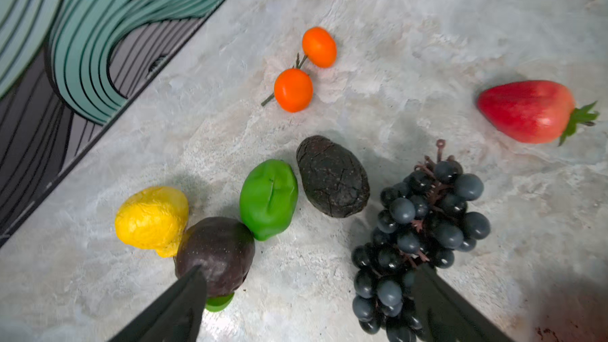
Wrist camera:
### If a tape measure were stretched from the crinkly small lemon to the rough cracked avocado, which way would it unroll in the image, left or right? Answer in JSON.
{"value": "right"}

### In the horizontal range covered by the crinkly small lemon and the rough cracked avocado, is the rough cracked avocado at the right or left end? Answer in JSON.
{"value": "right"}

